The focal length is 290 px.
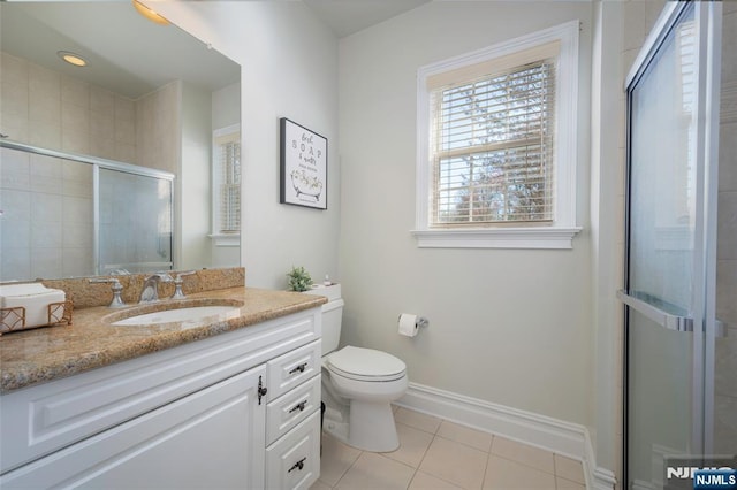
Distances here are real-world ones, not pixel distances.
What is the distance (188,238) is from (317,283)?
36.5 inches

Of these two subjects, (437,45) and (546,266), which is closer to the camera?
(546,266)

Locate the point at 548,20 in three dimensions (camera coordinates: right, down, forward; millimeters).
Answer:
(1003, -1252, 1640)

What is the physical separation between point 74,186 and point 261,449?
1.13 m

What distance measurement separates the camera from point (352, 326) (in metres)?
2.29

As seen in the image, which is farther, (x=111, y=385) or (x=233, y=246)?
(x=233, y=246)

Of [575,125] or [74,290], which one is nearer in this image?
[74,290]

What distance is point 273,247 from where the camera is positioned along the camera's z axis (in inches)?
71.6

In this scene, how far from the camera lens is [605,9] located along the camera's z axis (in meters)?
1.27

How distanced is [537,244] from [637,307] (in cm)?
66

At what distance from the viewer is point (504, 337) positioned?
1.78 m

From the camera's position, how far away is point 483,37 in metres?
1.82

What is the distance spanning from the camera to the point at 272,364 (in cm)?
107

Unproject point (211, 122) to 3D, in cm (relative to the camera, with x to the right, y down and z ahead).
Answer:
(-80, -63, 151)

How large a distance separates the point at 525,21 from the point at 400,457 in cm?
255

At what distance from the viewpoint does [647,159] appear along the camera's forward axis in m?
1.12

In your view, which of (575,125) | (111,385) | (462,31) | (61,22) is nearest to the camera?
(111,385)

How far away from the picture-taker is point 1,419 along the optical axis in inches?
20.6

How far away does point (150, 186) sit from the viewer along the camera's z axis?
127 cm

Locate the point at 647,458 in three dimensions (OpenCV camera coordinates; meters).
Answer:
(1.00, 0.76, 1.05)

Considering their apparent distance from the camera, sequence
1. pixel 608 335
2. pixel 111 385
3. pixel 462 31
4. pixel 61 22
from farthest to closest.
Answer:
pixel 462 31, pixel 608 335, pixel 61 22, pixel 111 385

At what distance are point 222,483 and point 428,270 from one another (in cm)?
150

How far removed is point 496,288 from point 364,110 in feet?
5.23
